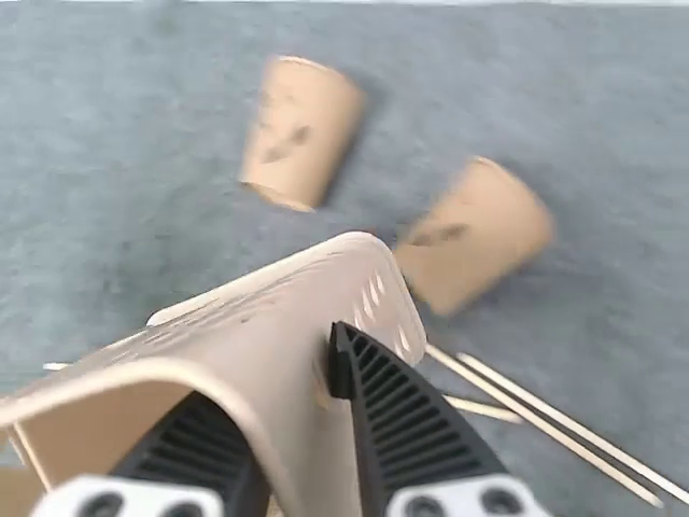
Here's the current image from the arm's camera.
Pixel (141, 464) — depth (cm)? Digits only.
8.1

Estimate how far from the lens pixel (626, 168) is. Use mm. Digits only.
347

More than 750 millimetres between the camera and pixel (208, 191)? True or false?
false

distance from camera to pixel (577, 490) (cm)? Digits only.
30.0

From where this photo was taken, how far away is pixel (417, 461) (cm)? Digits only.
8.4

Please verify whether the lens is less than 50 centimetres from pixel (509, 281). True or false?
true

